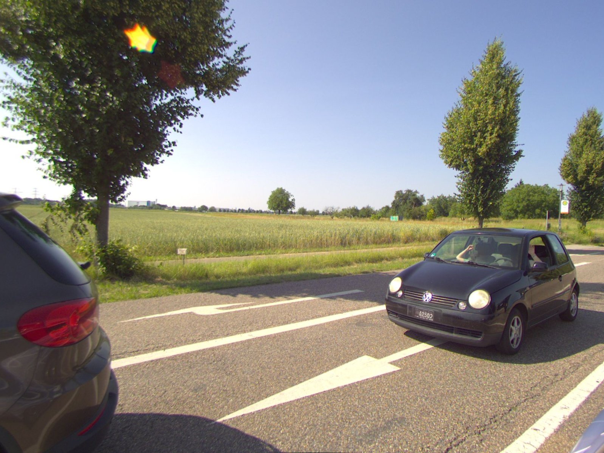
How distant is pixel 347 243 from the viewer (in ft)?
71.1

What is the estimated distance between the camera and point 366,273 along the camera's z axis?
10801 mm

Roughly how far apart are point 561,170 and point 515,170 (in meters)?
19.8

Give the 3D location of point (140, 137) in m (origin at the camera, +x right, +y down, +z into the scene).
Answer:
(-3.62, -1.92, 8.53)

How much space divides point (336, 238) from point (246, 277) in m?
12.2

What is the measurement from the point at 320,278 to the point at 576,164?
34.0 m

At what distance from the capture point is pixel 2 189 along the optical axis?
6.40 feet

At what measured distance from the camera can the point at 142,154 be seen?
28.3 feet

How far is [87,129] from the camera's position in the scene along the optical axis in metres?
7.82

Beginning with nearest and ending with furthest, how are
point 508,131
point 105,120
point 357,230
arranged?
point 105,120 < point 508,131 < point 357,230

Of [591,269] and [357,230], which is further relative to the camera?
[357,230]

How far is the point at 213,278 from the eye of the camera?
33.1 feet

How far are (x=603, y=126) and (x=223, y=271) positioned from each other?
37.2 metres

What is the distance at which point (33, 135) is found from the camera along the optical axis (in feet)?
27.6

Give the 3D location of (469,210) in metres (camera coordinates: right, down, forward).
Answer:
(9.55, -0.87, 21.01)

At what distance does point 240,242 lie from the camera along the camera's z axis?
17537mm

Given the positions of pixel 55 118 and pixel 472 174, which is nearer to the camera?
pixel 55 118

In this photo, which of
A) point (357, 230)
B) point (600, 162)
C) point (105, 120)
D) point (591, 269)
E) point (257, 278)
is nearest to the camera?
point (105, 120)

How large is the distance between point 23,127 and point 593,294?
13.1 meters

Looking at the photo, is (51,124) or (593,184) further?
(593,184)

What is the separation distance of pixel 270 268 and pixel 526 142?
15290 mm

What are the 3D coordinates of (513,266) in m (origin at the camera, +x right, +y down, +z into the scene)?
(2.66, 0.49, 4.62)

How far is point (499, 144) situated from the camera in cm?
1923
